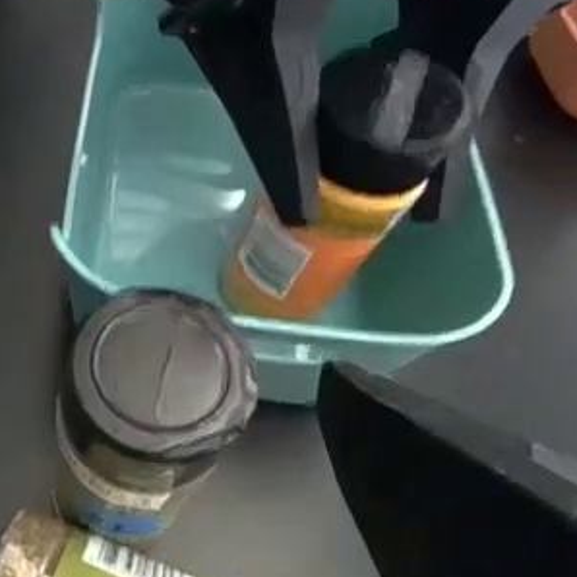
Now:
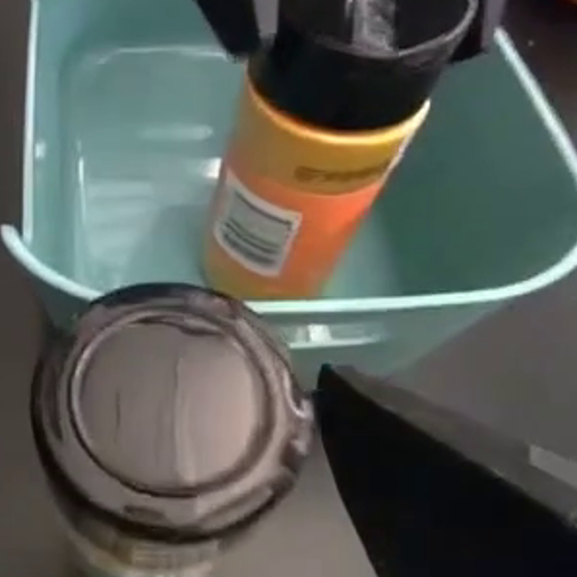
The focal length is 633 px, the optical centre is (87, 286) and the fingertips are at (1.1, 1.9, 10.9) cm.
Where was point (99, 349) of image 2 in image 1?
[115, 329]
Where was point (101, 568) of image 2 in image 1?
[89, 489]
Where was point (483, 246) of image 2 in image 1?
[427, 301]
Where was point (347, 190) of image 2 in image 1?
[351, 239]
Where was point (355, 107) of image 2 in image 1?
[367, 176]
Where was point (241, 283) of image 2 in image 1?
[252, 300]
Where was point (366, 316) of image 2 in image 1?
[333, 343]
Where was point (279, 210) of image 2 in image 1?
[297, 245]
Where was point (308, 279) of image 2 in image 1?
[308, 306]
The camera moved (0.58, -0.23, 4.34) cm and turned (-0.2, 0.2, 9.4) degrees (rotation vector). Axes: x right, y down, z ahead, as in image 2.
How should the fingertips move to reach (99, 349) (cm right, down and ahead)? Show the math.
Match in image 1: (115, 329)
Lens distortion: small
With the camera's turn undone = (115, 329) rotated by (0.2, -0.2, -9.4) degrees = (119, 322)
Parallax in y = 322 - 349 = -27 px
Pixels from centre = 322 - 286 = 36 px
Depth = (focal length · move down - pixels from centre · move ahead) / parallax = (633 · (-0.23) - 36 · 4.34) / (-27) = (-145.59 - 156.24) / (-27) = -301.83 / (-27) = 11.2 cm
Right of the camera = (x - centre x) · depth / focal length = (99 - 87) · 11.2 / 633 = 0.2 cm
Down from the camera = (y - centre y) · depth / focal length = (349 - 286) · 11.2 / 633 = 1.1 cm
Offset = (right, down, depth) - fingertips = (0.2, 1.1, 11.2) - (1.1, 1.9, 10.9) = (-0.9, -0.8, 0.3) cm
Would closing now pinch that exact spot? maybe
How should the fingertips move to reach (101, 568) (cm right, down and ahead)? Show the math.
Match in image 1: (89, 489)
Lens distortion: small
With the camera's turn undone = (89, 489) rotated by (0.2, -0.2, -9.4) degrees = (120, 484)
Parallax in y = 484 - 568 = -84 px
Pixels from centre = 484 - 286 = 198 px
Depth = (focal length · move down - pixels from centre · move ahead) / parallax = (633 · (-0.23) - 198 · 4.34) / (-84) = (-145.59 - 859.32) / (-84) = -1004.91 / (-84) = 12.0 cm
Right of the camera = (x - centre x) · depth / focal length = (101 - 87) · 12.0 / 633 = 0.3 cm
Down from the camera = (y - centre y) · depth / focal length = (568 - 286) · 12.0 / 633 = 5.3 cm
Offset = (right, down, depth) - fingertips = (0.3, 5.3, 12.0) - (1.1, 1.9, 10.9) = (-0.8, 3.4, 1.1) cm
Would closing now pinch that exact spot? no
